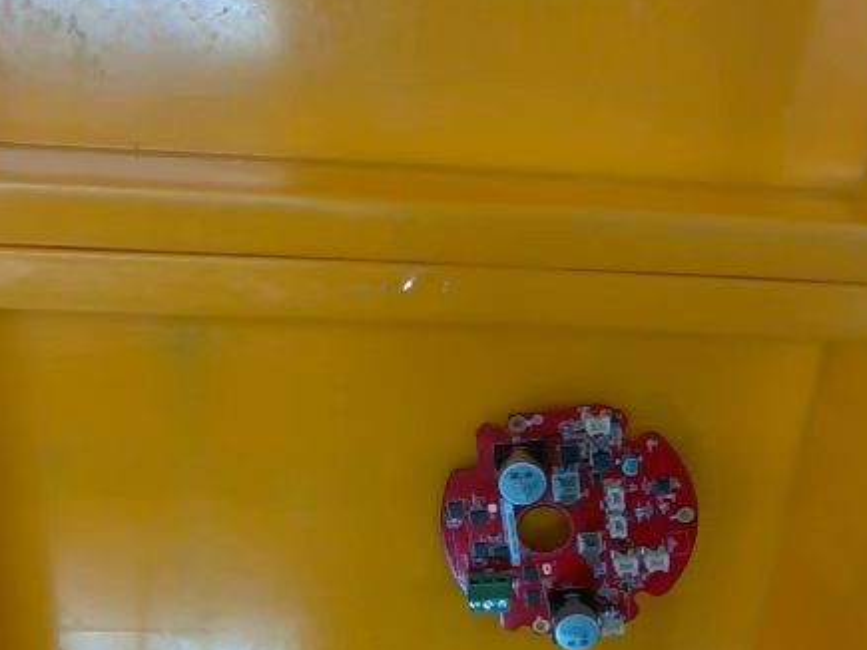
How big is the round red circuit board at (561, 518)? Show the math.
True size: about 8.8 cm
Edge pixels: (462, 469), (678, 577)
Size in the image = sqrt((678 - 462)^2 + (577 - 469)^2) = 241 px
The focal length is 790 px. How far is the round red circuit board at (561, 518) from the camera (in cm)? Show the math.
Depth = focal length * true size / size in the image = 790 * 8.8 / 241 = 28.8 cm
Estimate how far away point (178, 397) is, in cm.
26.7
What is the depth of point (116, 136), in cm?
23.8
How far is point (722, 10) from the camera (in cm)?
23.5
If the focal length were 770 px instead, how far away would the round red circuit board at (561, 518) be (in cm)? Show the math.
Depth = focal length * true size / size in the image = 770 * 8.8 / 241 = 28.1 cm
